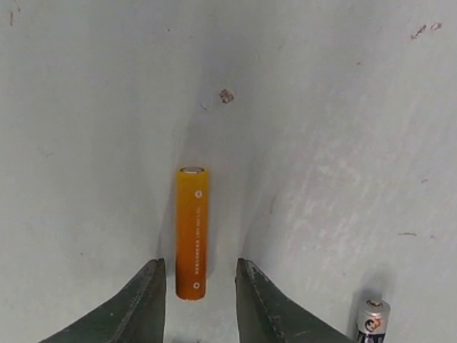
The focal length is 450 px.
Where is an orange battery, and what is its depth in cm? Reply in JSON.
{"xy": [192, 179], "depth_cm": 13.4}
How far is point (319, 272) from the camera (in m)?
0.15
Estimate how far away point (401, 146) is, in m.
0.14
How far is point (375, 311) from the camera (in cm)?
14.6
